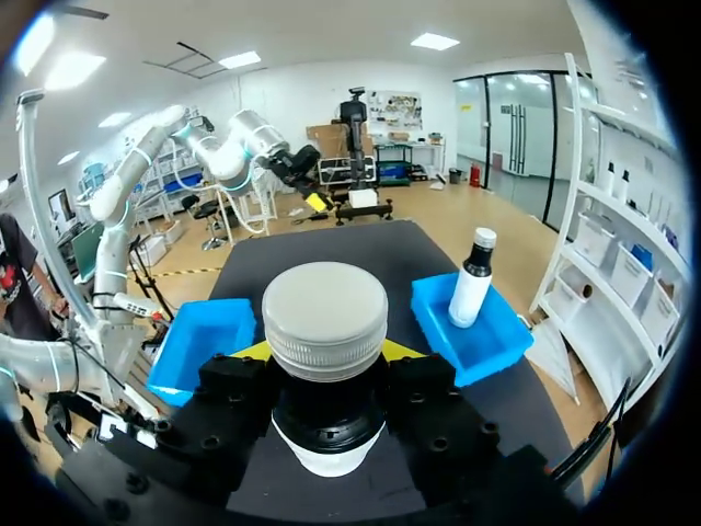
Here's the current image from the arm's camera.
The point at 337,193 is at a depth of 3.1 m.
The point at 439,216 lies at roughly 2.7 m from the camera.
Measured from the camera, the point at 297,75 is 3.2 m away.
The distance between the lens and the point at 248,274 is 0.6 m.
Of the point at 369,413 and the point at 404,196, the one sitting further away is the point at 404,196.
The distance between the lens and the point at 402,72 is 3.3 m.
